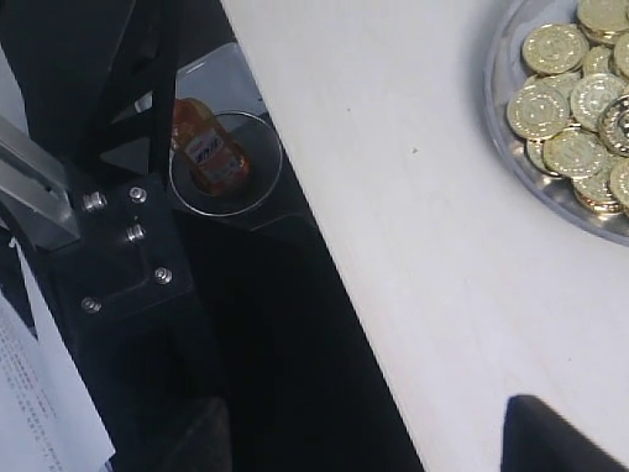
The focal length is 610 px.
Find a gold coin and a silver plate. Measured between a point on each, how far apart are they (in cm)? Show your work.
Gold coin: at (538, 111), depth ~ 35.1 cm
Silver plate: at (504, 74), depth ~ 36.3 cm
Difference across the image ~ 3.0 cm
Depth difference = 36.3 - 35.1 = 1.2 cm
Total distance = sqrt(difference across the image**2 + depth difference**2) = sqrt(3.0**2 + 1.2**2) = 3.2 cm
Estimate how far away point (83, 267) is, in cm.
29.5
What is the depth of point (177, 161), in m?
1.297
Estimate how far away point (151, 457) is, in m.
0.091
